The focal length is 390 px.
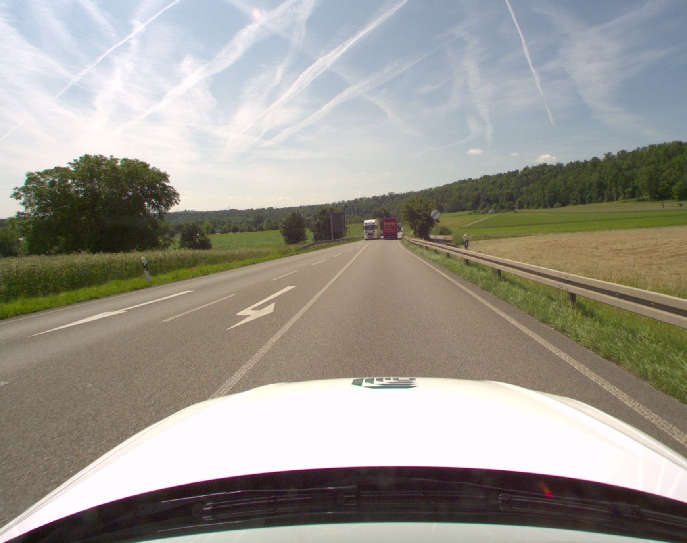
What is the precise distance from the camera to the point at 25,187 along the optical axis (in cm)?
5395

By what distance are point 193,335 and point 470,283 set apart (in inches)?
287

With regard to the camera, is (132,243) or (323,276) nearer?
(323,276)

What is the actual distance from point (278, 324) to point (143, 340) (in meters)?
1.94

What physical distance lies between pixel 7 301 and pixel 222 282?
5.44 meters

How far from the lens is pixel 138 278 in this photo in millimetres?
14620

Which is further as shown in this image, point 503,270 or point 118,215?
point 118,215

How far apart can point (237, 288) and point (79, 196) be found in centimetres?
5835

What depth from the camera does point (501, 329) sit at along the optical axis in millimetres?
5824

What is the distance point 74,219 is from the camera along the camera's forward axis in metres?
55.0

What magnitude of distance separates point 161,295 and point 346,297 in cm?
533

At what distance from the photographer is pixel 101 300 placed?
436 inches

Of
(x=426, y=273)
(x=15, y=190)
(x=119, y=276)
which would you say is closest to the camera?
(x=426, y=273)

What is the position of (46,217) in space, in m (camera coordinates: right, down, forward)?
(-40.72, -7.64, 57.84)

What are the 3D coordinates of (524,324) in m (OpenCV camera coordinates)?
(2.87, 0.83, 6.05)

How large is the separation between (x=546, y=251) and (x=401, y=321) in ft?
183

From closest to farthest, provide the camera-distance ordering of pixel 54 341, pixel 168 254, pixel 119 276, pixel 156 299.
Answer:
pixel 54 341, pixel 156 299, pixel 119 276, pixel 168 254

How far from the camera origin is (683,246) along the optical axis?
139 feet

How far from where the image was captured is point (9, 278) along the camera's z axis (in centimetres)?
1191

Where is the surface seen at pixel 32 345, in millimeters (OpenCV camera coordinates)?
(-4571, 1053, 6440)

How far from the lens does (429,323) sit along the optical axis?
635 cm

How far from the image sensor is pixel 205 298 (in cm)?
1003

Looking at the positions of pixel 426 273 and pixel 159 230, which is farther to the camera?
pixel 159 230
